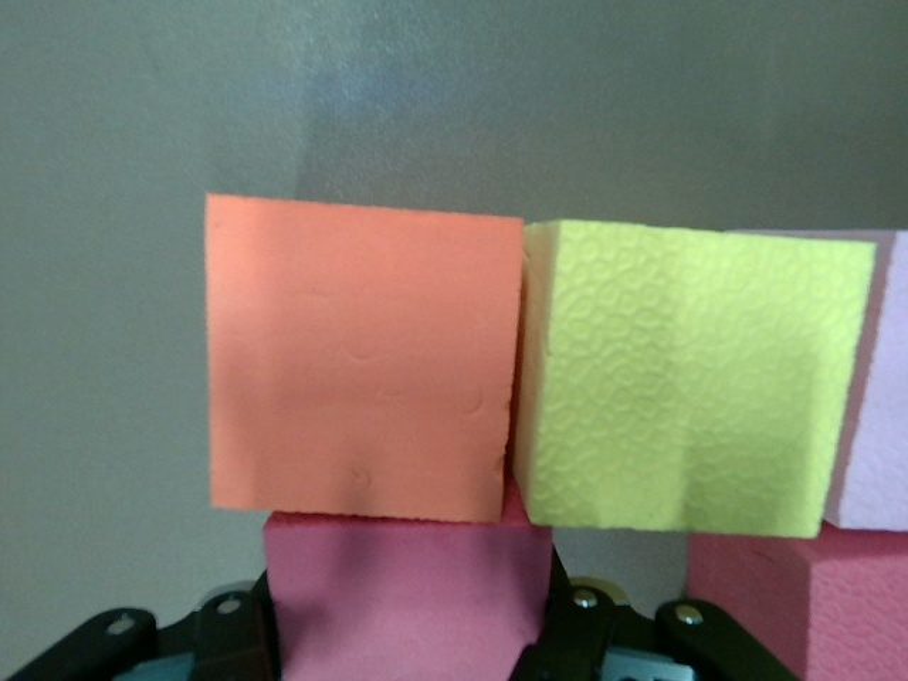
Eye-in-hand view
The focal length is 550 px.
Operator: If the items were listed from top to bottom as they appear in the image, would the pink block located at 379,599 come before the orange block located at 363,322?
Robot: no
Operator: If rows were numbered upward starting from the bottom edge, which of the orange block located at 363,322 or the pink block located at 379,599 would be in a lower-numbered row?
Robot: the pink block
